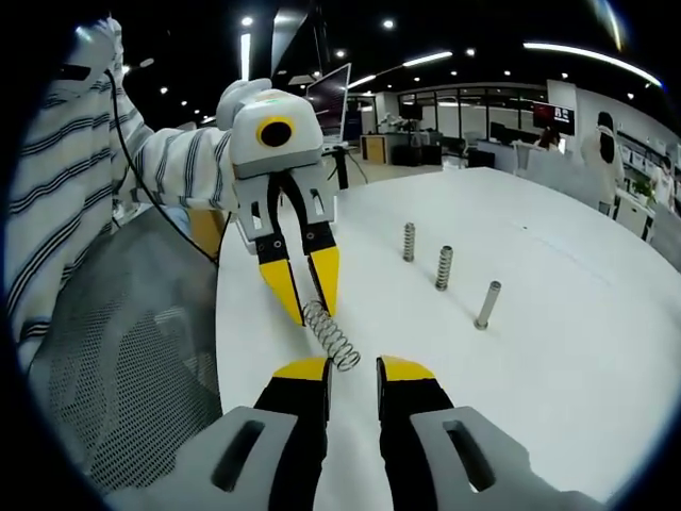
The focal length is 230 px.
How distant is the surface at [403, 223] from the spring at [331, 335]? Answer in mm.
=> 351 mm.
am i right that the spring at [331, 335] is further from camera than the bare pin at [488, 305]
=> No.
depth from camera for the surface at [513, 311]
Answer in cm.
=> 21.6 cm.
